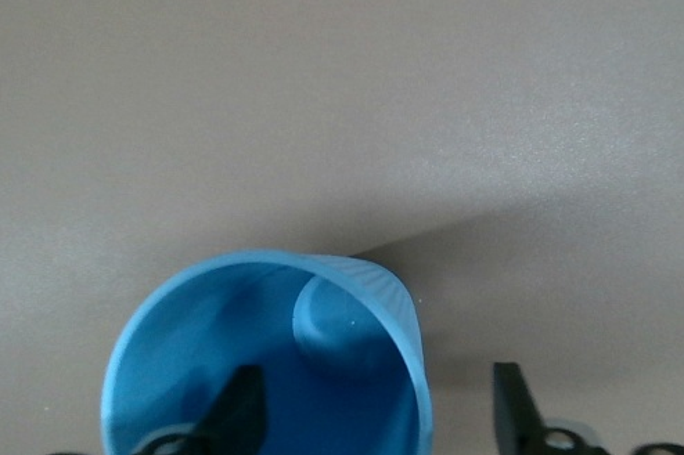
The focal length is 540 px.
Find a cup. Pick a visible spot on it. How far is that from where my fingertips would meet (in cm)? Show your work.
Where the fingertips would meet: at (378, 385), depth ≈ 16.4 cm
Cup: at (328, 325), depth ≈ 23.6 cm
Forward = object depth - fingertip depth = 23.6 - 16.4 = 7.2 cm
Right of the fingertips ≈ -2.6 cm
Down from the fingertips ≈ 0.0 cm
Distance = sqrt(forward^2 + right^2 + down^2) = sqrt(7.2^2 + (-2.6)^2 + 0.0^2) = 7.7 cm
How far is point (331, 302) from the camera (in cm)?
23.6
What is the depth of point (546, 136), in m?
0.230
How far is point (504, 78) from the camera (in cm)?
23.2
